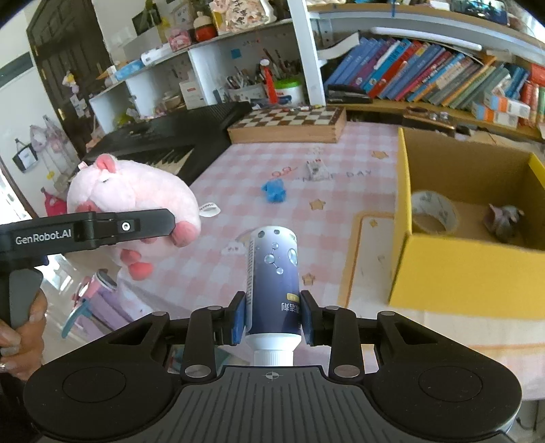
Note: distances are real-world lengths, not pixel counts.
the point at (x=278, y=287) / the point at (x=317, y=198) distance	12.1 inches.
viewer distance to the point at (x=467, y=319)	8.4 inches.
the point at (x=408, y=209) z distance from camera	7.5 inches.
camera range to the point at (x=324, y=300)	11.1 inches.
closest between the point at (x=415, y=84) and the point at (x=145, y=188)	The point at (x=145, y=188).
